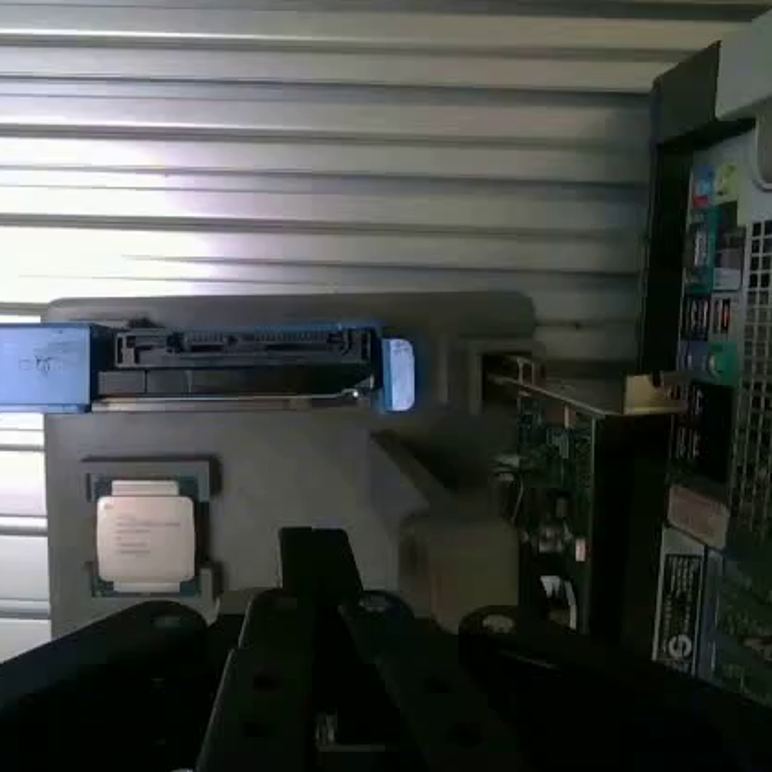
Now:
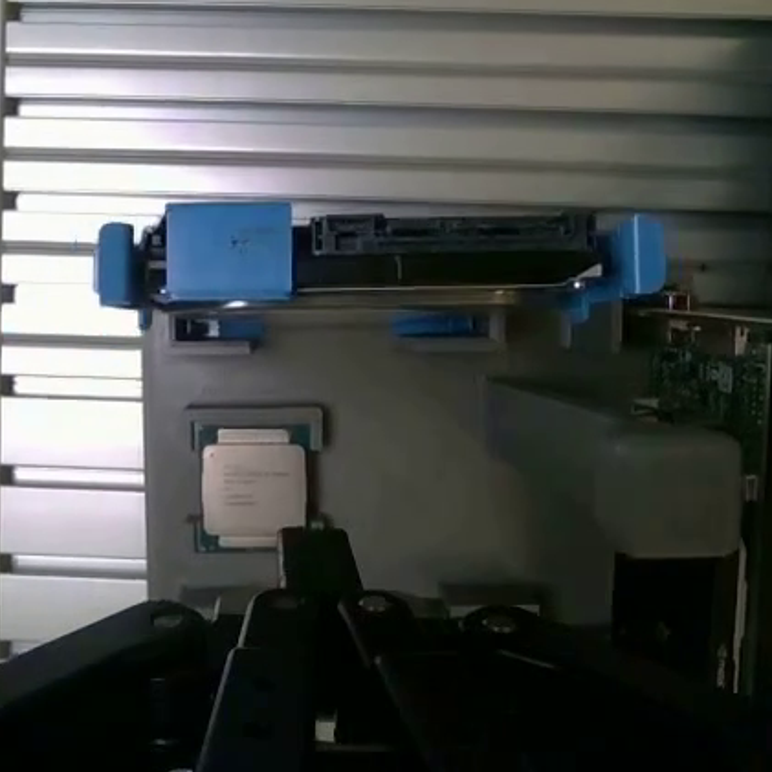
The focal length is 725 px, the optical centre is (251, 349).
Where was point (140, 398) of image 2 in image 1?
[42, 449]
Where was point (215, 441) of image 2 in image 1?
[109, 492]
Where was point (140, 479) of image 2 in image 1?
[44, 525]
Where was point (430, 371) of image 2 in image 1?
[315, 425]
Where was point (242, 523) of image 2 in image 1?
[136, 570]
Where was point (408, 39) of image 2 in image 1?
[294, 109]
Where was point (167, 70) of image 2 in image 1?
[67, 139]
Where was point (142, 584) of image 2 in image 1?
[46, 624]
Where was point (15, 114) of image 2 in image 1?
out of view
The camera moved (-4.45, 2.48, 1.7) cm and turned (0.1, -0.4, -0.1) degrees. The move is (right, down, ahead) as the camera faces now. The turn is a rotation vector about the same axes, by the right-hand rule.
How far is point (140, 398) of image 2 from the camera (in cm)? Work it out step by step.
Match in image 1: (42, 449)
Lens distortion: small
Corrected for the turn = (42, 449) rotated by (-0.1, 0.4, 0.1) degrees = (47, 450)
Disparity in x = 47 − 140 = -93 px
Pixels from centre = 47 − 251 = -204 px
Depth = (focal length × move right − pixels from centre × move ahead) ÷ disparity = (725 × (-4.45) − (-204) × 1.7) ÷ (-93) = (-3226.25 − (-346.8)) ÷ (-93) = -2879.45 ÷ (-93) = 31.0 cm
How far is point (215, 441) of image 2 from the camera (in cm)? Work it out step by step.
Match in image 1: (109, 492)
Lens distortion: small
Corrected for the turn = (109, 492) rotated by (-0.1, 0.4, 0.1) degrees = (114, 493)
Disparity in x = 114 − 215 = -101 px
Pixels from centre = 114 − 251 = -137 px
Depth = (focal length × move right − pixels from centre × move ahead) ÷ disparity = (725 × (-4.45) − (-137) × 1.7) ÷ (-101) = (-3226.25 − (-232.9)) ÷ (-101) = -2993.35 ÷ (-101) = 29.6 cm
